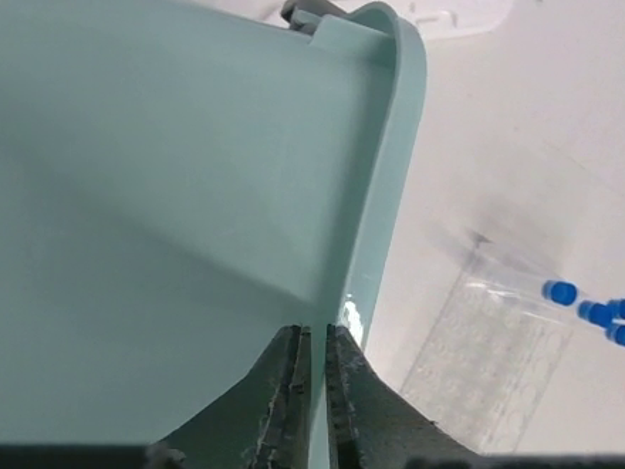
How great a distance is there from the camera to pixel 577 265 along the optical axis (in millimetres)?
436

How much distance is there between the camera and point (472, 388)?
41.4 centimetres

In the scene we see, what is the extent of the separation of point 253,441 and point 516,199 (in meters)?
0.371

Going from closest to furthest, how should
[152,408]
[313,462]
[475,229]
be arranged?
1. [313,462]
2. [152,408]
3. [475,229]

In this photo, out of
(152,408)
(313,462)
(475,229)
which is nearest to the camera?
(313,462)

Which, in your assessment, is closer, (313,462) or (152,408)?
(313,462)

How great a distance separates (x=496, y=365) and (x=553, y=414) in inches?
2.59

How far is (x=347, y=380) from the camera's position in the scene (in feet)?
0.341

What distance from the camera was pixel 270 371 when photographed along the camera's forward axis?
0.107 m

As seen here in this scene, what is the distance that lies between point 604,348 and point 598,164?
0.136 metres

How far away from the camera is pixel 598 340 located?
1.463ft

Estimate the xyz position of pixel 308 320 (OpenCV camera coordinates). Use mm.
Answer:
(-1, 22, 160)

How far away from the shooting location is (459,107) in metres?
0.399

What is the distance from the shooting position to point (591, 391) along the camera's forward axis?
44.7cm

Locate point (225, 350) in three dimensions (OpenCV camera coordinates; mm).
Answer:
(-23, 31, 165)

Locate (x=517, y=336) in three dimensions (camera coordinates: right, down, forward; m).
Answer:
(0.143, 0.071, 0.422)

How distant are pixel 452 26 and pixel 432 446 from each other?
35.2 centimetres

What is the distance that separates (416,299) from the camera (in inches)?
15.62

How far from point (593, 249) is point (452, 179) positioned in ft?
0.417

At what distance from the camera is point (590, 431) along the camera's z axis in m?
0.450

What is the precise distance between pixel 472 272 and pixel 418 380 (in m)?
0.080

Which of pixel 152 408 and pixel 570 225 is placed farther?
pixel 570 225
